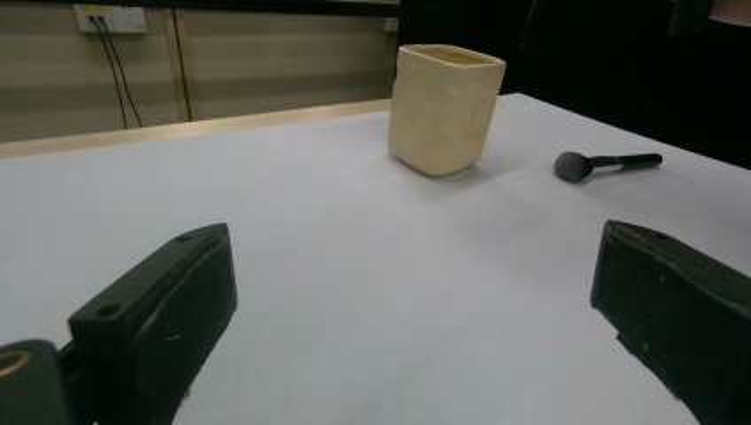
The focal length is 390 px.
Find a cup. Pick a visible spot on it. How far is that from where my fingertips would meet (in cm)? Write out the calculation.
Where the fingertips would meet: at (408, 238), depth ≈ 11.4 cm
Cup: at (449, 77), depth ≈ 32.1 cm
Ahead = object depth - fingertip depth = 32.1 - 11.4 = 20.7 cm
Right of the fingertips ≈ 5.1 cm
Down from the fingertips ≈ -12.2 cm
Straight-line distance = √(ahead² + right² + down²) = √(20.7² + 5.1² + (-12.2)²) = 24.6 cm
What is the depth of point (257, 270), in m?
0.244
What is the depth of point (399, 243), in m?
0.284
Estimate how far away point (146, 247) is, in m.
0.250
